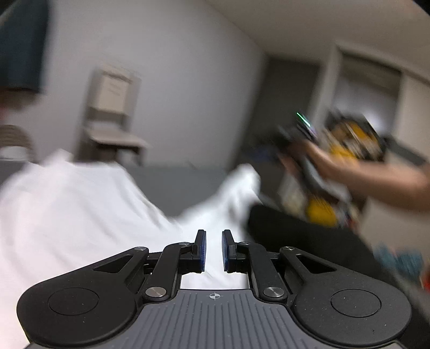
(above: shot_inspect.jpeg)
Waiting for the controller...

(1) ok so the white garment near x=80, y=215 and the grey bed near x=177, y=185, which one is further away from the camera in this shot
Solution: The grey bed is deeper.
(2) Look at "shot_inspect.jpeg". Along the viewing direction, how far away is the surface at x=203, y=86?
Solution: Depth: 2.00 metres.
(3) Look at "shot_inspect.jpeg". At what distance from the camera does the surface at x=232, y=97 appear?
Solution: About 2.36 metres from the camera.
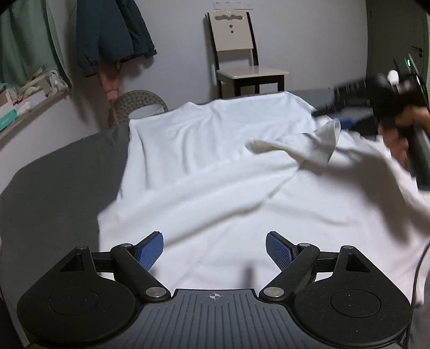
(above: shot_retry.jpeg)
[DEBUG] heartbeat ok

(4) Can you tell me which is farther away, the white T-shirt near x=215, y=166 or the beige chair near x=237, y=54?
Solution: The beige chair lies farther out.
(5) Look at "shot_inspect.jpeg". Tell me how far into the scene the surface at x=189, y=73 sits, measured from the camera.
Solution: Looks like 1.81 metres.
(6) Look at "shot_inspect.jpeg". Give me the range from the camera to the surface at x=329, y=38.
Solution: About 1.41 metres from the camera.
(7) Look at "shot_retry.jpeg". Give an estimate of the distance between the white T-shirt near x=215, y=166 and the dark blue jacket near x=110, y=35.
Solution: ~1.12 metres
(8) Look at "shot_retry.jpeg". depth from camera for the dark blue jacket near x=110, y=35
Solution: The camera is 0.79 metres from the dark blue jacket near x=110, y=35.
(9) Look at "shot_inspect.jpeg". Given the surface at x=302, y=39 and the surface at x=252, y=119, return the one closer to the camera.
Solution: The surface at x=302, y=39 is nearer.
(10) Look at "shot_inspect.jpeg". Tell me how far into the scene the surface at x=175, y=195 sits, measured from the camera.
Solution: The camera is 0.53 metres from the surface at x=175, y=195.
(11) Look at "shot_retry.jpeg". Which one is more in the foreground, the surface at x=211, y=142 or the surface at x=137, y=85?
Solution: The surface at x=211, y=142 is nearer the lens.
